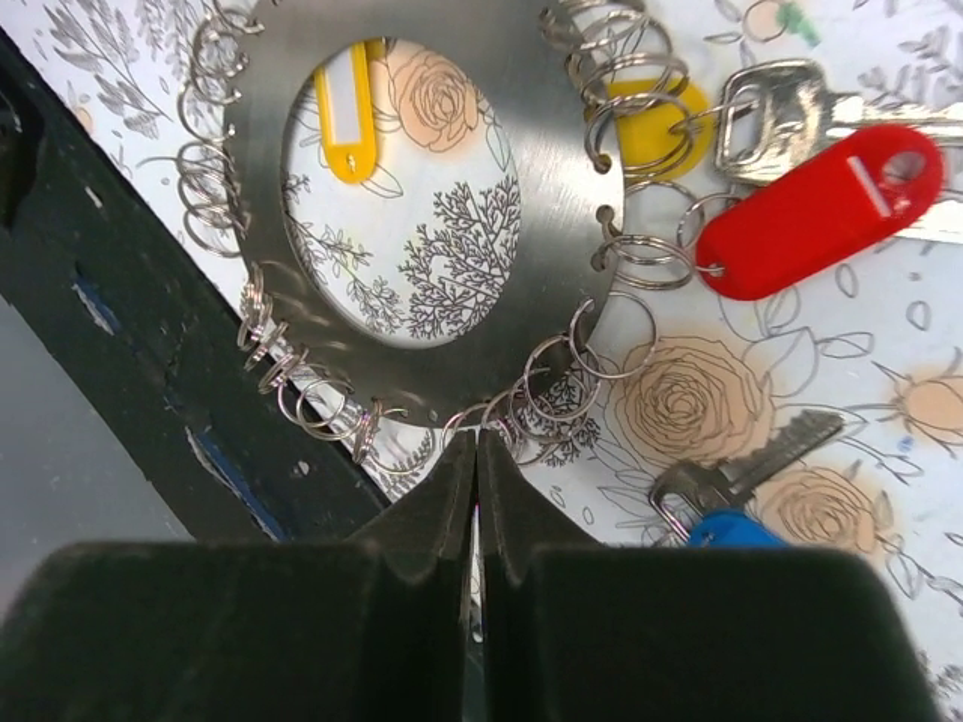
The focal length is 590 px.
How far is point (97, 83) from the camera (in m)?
0.22
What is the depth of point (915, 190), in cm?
11.3
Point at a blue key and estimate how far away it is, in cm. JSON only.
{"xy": [724, 530], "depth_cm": 15.3}
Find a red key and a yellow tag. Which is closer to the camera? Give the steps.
Red key: pixel (834, 206), depth ≈ 11.9 cm
Yellow tag: pixel (349, 142), depth ≈ 17.5 cm
Compare the depths: 11.9 < 17.5
Answer: red key
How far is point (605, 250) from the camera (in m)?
0.14
